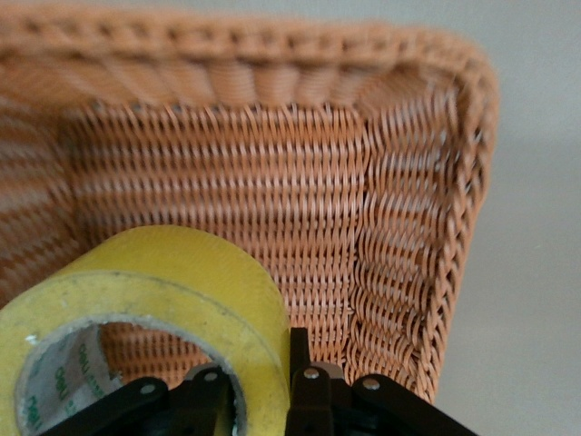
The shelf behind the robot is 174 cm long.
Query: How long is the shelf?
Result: 174 cm
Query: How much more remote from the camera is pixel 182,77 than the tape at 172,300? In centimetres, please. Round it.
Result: 5 centimeters
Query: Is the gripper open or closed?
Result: The gripper looks closed on the wall of the tape roll, with one finger inside the roll and one outside.
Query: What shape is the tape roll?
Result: The tape roll is a hollow cylinder, like a ring.
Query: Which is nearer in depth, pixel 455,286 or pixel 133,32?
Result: pixel 133,32
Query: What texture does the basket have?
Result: The basket has a woven, wicker-like texture.
